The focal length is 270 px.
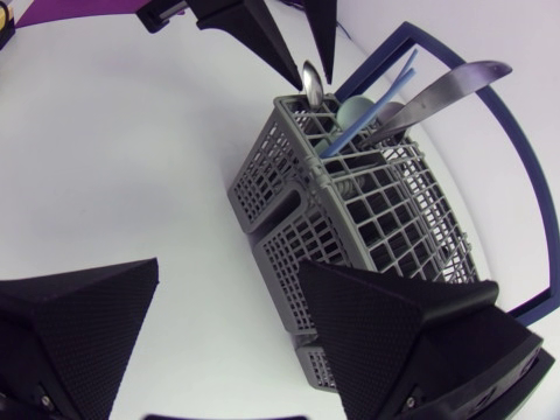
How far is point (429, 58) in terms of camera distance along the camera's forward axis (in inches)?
21.39

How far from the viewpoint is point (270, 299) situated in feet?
0.74

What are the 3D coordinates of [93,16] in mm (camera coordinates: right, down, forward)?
(-312, -347, 288)

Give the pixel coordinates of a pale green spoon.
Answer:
[354,111]

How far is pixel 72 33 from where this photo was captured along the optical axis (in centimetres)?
25.1

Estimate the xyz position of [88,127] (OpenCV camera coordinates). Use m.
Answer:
(-0.193, -0.084, 0.210)

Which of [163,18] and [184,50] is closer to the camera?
[163,18]

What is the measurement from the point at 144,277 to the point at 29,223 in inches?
6.68

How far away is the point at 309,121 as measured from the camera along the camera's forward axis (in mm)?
170

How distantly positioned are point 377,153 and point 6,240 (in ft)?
1.01

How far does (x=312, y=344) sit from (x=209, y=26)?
234mm

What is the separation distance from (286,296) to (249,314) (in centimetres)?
3.6

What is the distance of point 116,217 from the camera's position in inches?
7.55

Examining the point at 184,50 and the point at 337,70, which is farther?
the point at 337,70

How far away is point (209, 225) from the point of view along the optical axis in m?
0.23

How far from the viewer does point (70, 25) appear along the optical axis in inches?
10.10

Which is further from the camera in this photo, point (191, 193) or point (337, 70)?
point (337, 70)

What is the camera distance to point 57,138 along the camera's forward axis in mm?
189
